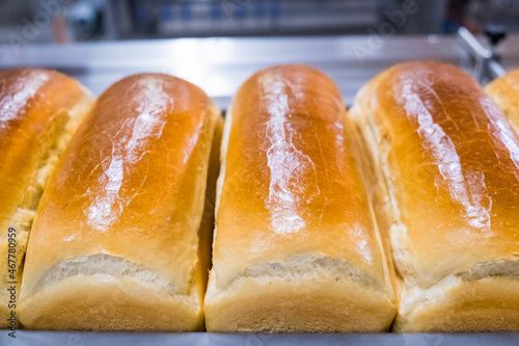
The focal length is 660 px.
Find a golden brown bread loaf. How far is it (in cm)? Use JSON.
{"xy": [294, 216], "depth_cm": 49.1}
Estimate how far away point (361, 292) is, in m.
0.489
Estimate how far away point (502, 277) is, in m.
0.484
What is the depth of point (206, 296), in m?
0.504
